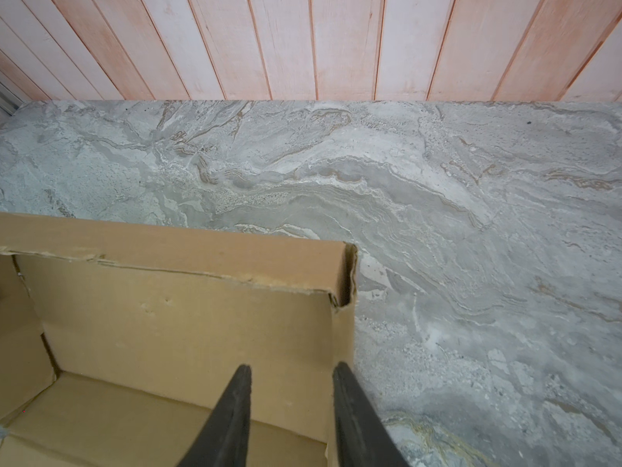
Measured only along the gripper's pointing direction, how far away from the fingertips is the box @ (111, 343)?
97 millimeters or so.

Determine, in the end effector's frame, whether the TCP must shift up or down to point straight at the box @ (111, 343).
It's down.

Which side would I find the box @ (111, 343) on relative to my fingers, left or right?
Left, I think.

